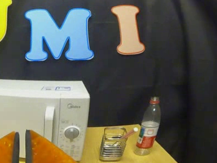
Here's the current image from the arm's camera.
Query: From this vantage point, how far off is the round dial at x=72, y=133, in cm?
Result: 44.0
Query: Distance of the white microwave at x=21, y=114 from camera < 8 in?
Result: No.
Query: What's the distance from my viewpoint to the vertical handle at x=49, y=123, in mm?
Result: 413
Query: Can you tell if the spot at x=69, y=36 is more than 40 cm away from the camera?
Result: Yes.
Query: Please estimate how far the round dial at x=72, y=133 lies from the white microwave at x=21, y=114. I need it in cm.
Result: 14.5
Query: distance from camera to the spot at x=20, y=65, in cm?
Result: 81.3
